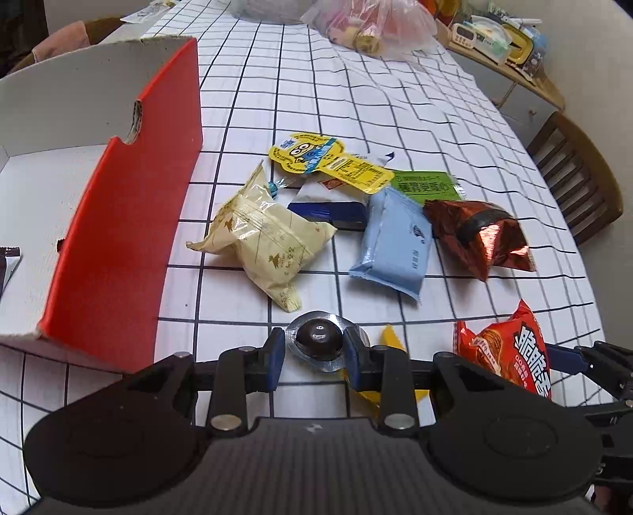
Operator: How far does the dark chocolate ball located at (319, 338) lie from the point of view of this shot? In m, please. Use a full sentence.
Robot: The camera is separated from the dark chocolate ball located at (319, 338) by 0.153 m.
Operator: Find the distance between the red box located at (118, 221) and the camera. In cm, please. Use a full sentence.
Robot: Along the camera's viewing axis, the red box located at (118, 221) is 11.0 cm out.
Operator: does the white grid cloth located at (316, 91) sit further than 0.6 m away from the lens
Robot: no
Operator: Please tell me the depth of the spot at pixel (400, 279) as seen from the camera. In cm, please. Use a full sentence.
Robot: The distance between the lens and the spot at pixel (400, 279) is 19.8 cm.
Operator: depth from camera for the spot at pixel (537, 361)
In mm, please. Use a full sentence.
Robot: The spot at pixel (537, 361) has a depth from the camera of 161 mm.
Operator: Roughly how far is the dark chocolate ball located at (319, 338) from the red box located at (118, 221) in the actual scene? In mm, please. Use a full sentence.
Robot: The segment joining the dark chocolate ball located at (319, 338) and the red box located at (118, 221) has a length of 115 mm.
